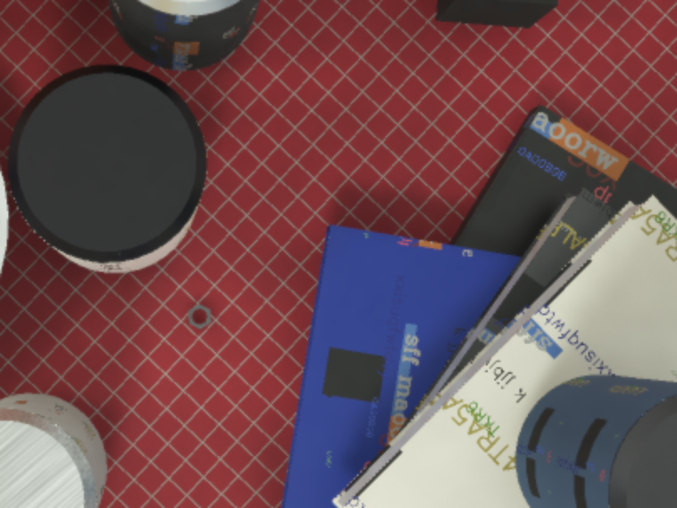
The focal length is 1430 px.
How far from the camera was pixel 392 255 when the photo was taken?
0.61 m

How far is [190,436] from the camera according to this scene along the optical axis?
62.7cm

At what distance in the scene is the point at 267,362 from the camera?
0.63m

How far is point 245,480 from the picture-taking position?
24.78 inches

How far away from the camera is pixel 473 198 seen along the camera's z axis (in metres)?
0.65

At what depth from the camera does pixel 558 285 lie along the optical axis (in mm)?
582

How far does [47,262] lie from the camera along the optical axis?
2.043 feet
